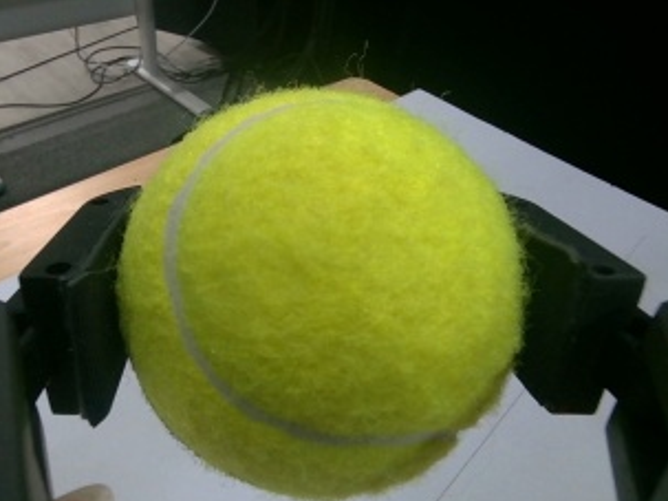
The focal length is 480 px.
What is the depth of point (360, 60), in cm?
150.4
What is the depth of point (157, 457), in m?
0.27
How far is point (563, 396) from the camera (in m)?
0.08
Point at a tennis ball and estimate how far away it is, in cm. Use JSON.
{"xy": [320, 265], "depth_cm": 5.0}
